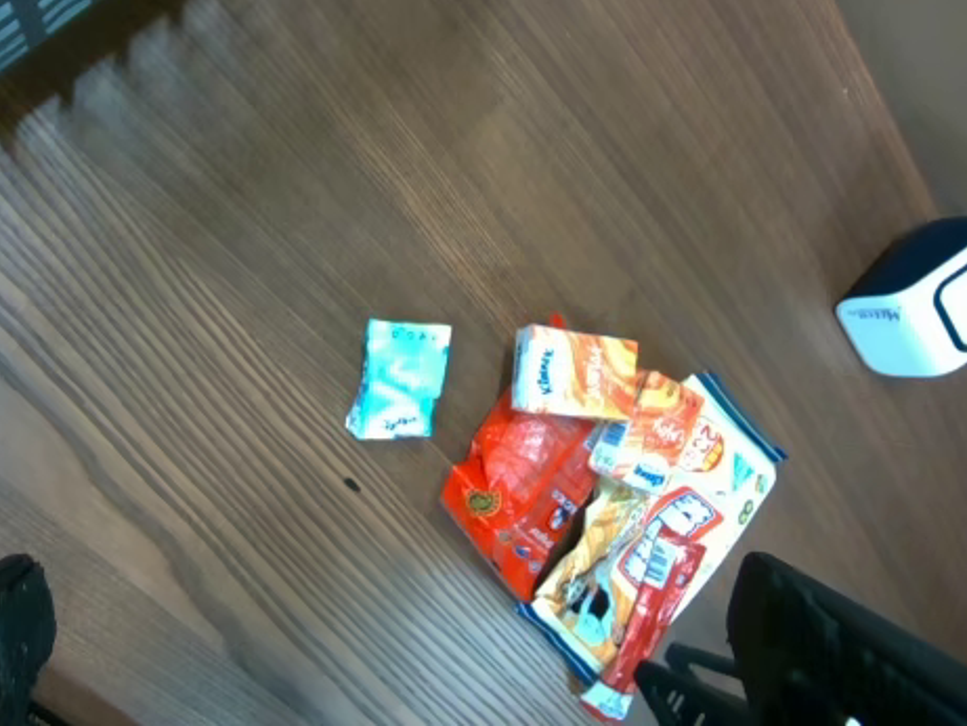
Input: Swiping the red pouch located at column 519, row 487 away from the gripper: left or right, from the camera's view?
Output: right
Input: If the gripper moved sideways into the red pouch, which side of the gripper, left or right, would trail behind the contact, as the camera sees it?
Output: left
